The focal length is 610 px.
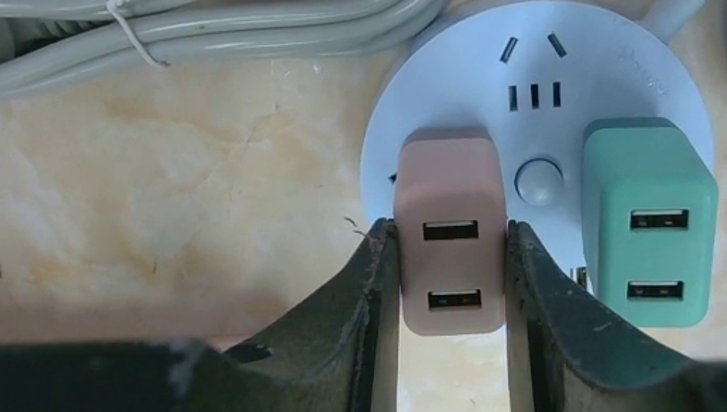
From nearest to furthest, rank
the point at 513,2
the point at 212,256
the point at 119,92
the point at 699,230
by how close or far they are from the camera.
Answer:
the point at 699,230, the point at 513,2, the point at 119,92, the point at 212,256

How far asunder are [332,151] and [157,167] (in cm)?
6.1

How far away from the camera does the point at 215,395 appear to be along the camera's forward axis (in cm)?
4.0

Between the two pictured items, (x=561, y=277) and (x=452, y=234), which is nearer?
(x=561, y=277)

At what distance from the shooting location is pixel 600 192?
133mm

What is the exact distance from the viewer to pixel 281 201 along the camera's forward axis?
223mm

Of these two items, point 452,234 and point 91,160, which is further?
point 91,160

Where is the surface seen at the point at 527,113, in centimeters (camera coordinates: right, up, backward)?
(4.7, 2.6, -16.8)

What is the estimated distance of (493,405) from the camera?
249 millimetres

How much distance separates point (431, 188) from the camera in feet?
0.453

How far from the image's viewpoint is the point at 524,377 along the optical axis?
0.105 metres

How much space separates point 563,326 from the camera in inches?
3.24

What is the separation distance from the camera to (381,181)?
0.606ft

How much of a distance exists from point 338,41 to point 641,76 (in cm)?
8.7

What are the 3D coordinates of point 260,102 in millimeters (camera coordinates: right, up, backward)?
(-34, 35, -209)

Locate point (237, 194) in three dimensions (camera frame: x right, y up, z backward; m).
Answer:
(-0.043, 0.005, -0.224)

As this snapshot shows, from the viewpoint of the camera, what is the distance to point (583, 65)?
0.161 metres

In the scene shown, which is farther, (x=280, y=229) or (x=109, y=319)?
(x=109, y=319)

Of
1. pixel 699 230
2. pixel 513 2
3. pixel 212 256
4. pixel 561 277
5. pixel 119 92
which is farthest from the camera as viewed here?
pixel 212 256

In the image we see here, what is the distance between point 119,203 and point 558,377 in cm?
19.2

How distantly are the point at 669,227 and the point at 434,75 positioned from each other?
0.075 meters

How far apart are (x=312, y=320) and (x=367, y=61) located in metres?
0.127

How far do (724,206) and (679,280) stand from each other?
9.5 centimetres
